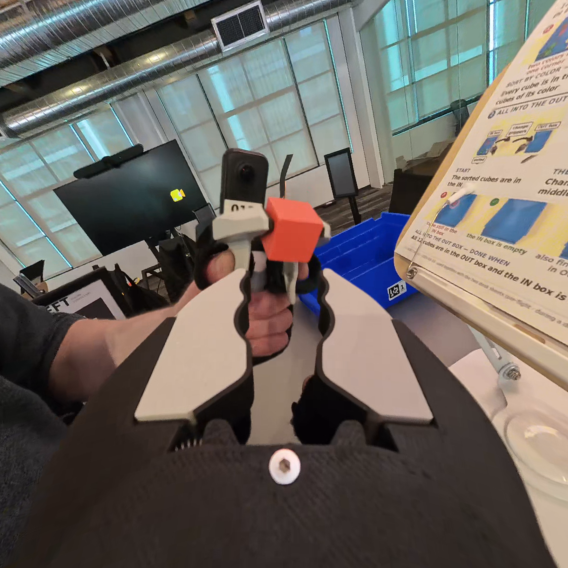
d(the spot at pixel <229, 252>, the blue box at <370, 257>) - 21.2in
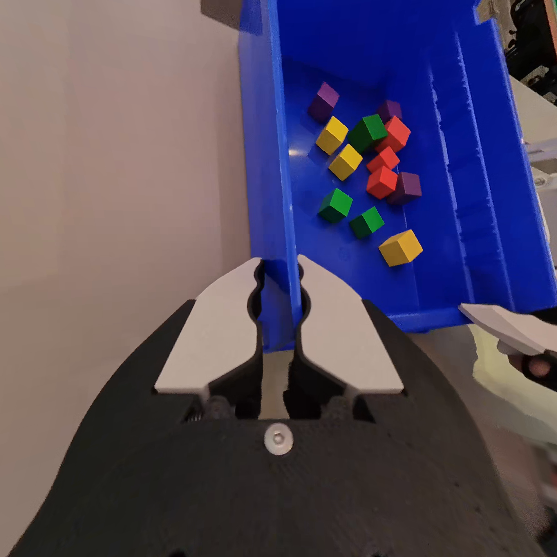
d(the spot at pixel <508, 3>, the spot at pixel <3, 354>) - 226.0in
